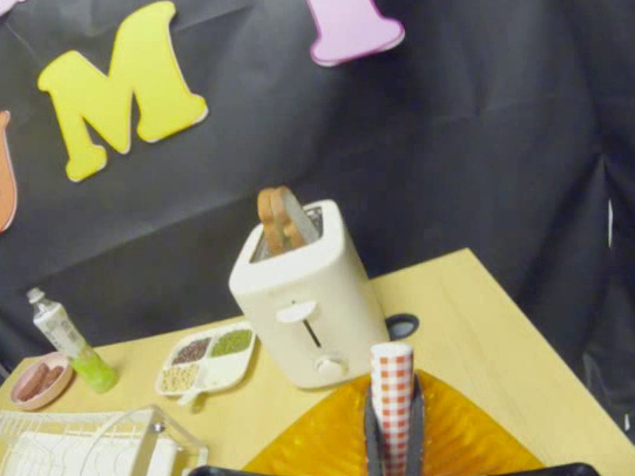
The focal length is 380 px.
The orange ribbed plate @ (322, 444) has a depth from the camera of 10 centimetres.
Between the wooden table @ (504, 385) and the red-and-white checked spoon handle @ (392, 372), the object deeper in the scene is the wooden table.
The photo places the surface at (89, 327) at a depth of 79 centimetres.
